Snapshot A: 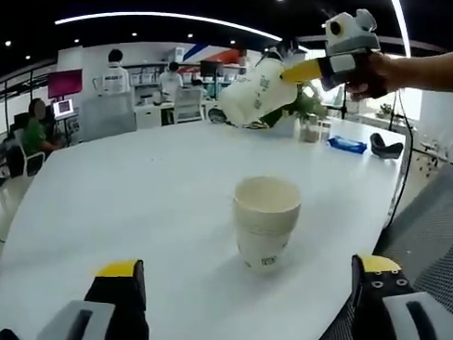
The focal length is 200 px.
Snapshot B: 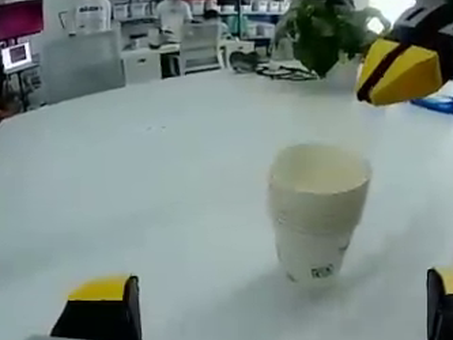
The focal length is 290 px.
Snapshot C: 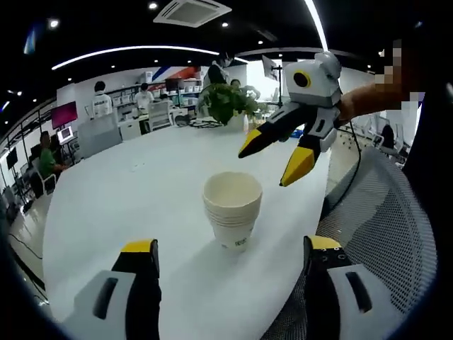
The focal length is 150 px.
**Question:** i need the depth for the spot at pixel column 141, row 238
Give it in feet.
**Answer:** approx. 0.8 ft

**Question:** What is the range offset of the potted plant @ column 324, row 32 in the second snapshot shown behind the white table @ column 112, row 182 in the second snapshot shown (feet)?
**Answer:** approx. 0.9 ft

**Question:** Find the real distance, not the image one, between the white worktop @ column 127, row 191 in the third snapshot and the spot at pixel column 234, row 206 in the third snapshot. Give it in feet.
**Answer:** approx. 1.2 ft

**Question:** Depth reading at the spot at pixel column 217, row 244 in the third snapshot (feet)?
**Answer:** approx. 0.8 ft

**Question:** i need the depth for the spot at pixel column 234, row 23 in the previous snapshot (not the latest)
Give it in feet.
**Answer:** approx. 12.9 ft

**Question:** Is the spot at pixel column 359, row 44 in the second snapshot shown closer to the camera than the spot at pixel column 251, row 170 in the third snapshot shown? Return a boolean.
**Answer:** false

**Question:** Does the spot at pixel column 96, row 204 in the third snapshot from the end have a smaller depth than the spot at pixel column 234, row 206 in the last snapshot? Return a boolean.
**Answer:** false

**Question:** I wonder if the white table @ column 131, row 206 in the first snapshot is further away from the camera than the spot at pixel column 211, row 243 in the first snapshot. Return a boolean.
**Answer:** true

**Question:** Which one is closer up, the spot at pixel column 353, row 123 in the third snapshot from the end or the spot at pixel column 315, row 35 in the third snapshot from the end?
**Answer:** the spot at pixel column 353, row 123 in the third snapshot from the end

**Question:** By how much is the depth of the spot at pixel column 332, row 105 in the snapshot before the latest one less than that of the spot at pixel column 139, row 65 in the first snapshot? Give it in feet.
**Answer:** 11.7 ft

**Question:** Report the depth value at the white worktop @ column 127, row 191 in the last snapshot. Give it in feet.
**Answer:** approx. 1.2 ft

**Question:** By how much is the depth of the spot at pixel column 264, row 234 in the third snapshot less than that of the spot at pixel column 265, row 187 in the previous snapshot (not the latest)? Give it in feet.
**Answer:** 0.5 ft

